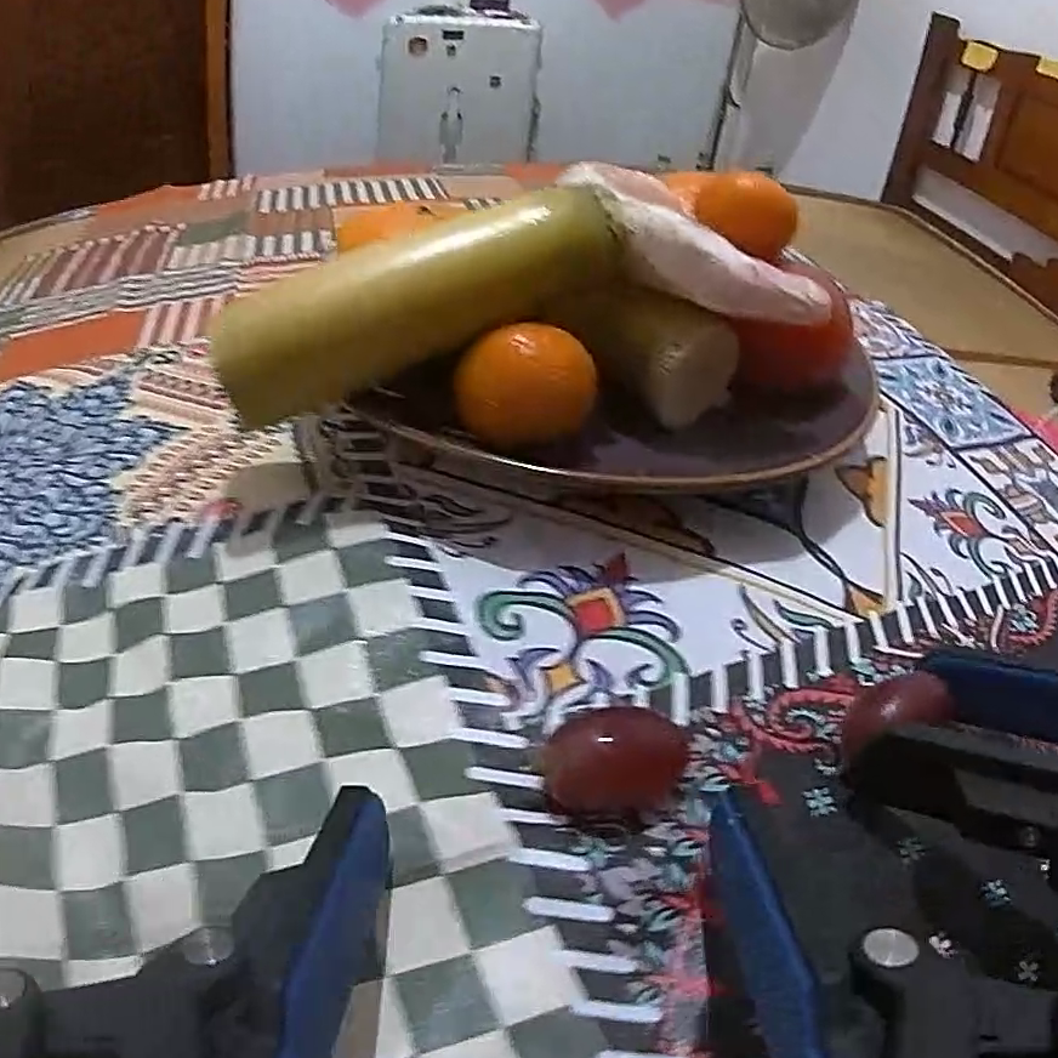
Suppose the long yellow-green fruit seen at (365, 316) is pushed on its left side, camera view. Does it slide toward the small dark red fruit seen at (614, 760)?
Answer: yes
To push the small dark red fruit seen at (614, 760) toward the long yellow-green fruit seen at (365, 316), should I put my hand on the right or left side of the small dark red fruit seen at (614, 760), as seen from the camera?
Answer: right
